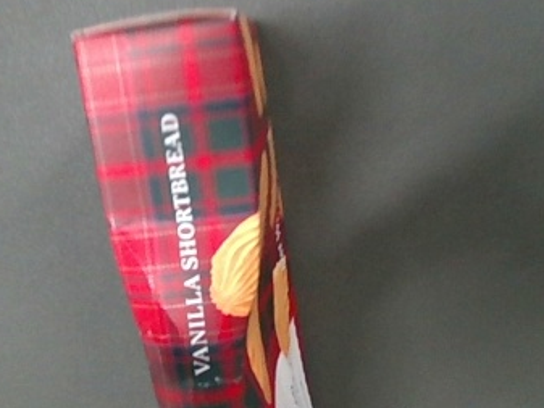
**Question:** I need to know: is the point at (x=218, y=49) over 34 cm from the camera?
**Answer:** no

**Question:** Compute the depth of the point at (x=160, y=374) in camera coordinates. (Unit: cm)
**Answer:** approximately 16 cm

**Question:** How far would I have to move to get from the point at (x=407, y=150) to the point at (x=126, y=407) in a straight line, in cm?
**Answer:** approximately 17 cm

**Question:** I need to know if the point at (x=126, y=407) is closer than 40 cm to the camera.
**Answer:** yes

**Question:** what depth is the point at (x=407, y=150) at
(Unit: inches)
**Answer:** approximately 10 in

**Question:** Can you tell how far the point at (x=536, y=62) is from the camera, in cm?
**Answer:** approximately 25 cm

